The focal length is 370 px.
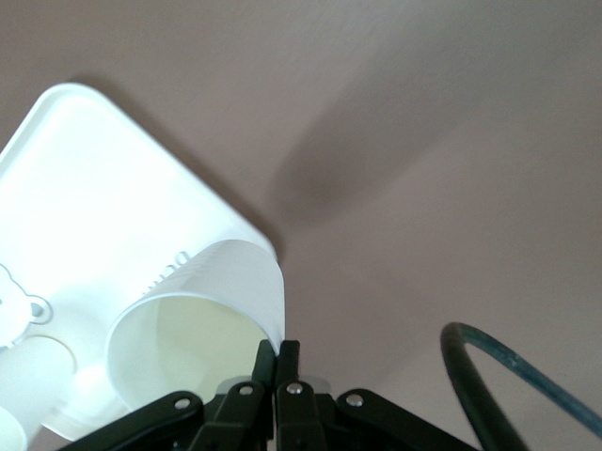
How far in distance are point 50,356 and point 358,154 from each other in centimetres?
32.6

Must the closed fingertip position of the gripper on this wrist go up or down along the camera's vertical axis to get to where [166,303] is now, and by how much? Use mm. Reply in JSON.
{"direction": "up", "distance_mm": 20}

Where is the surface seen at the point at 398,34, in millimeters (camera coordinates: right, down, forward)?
(67, -136, 254)

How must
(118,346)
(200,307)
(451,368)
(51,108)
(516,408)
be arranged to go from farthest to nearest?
(516,408)
(51,108)
(200,307)
(118,346)
(451,368)

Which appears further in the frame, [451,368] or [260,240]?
[260,240]

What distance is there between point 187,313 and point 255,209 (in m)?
0.118

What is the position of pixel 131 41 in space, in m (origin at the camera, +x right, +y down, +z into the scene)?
(-0.122, -0.132, 0.256)

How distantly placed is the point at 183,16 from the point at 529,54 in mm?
245

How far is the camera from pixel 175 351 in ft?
0.603

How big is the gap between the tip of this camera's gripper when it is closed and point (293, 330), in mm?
177

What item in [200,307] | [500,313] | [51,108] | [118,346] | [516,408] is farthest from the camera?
[516,408]

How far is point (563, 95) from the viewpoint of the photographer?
0.874ft

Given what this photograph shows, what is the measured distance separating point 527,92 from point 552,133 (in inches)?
1.54

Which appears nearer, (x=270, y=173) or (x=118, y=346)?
(x=118, y=346)

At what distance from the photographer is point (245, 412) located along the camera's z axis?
0.104 metres

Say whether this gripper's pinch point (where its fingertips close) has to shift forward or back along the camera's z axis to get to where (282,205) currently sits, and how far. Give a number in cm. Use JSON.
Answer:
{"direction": "forward", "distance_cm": 13.3}

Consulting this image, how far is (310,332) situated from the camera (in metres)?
0.338

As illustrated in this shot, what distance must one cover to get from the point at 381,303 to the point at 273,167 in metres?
0.155

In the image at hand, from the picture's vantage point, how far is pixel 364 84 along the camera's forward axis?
10.44 inches

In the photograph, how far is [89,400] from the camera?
36.2 cm

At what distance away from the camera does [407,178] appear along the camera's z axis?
28.8 cm

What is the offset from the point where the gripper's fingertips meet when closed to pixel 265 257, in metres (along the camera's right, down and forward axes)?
(-0.011, -0.042, 0.044)

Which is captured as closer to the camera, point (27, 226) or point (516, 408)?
point (27, 226)

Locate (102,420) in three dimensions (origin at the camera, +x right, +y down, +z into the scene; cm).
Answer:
(-20.7, 20.0, 37.1)

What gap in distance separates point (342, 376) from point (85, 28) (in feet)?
1.179

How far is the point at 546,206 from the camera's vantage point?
29.5cm

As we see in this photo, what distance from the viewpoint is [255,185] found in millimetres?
291
